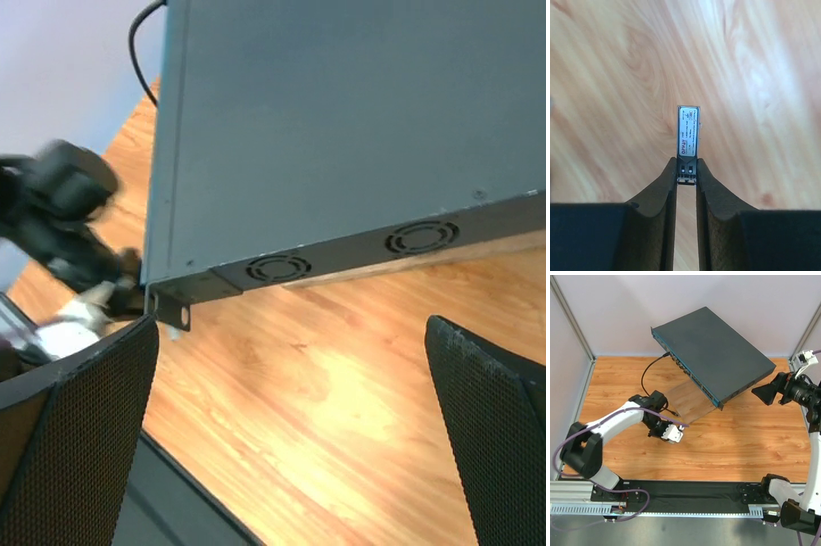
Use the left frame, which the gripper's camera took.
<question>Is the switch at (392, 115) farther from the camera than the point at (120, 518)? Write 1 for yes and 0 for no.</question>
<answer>0</answer>
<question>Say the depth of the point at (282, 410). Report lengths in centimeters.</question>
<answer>That's 52.7 centimeters.</answer>
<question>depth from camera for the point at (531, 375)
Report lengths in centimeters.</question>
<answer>9.1 centimeters or so.</answer>
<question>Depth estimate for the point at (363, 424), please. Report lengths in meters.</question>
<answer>I'd estimate 0.479 meters.</answer>
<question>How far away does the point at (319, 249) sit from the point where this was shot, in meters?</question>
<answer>Somewhere near 0.230 meters.</answer>
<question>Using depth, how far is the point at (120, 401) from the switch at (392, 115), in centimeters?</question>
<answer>My estimate is 19.3 centimeters.</answer>
